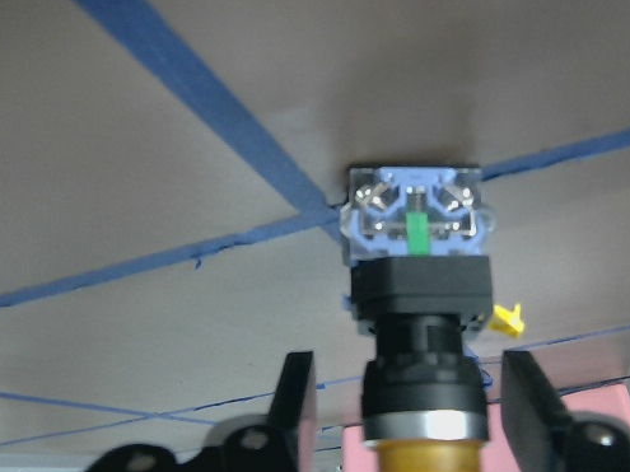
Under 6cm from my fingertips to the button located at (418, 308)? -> Yes
